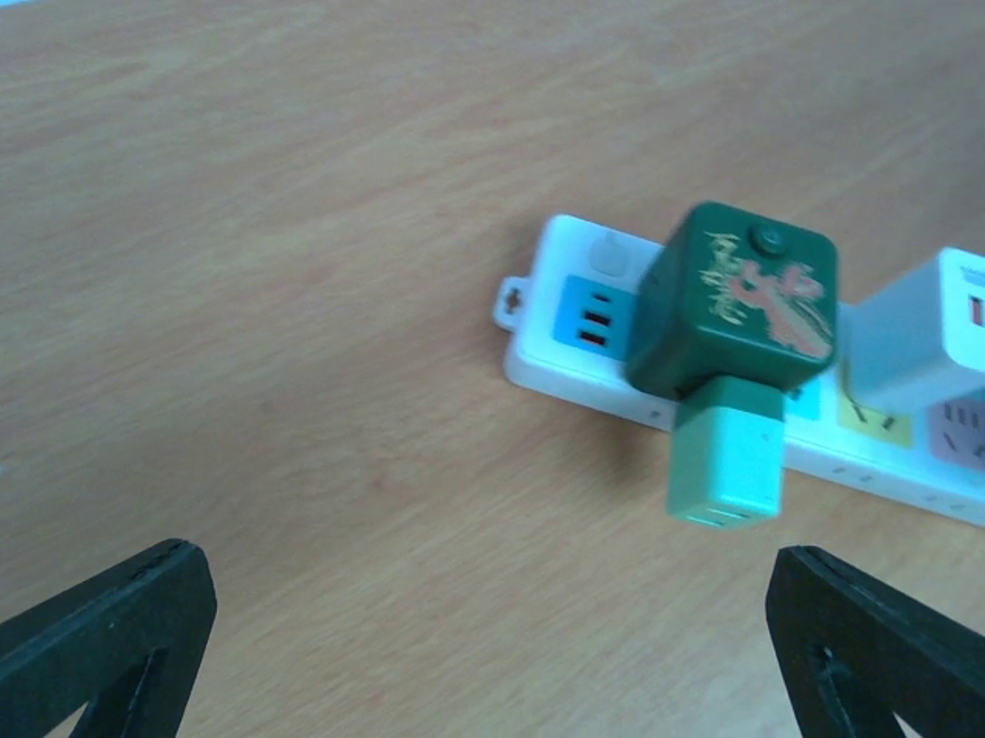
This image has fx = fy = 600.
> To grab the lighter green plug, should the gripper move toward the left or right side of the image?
right
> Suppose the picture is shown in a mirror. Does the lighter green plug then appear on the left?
yes
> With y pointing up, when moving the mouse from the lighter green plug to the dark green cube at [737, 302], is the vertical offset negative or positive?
positive
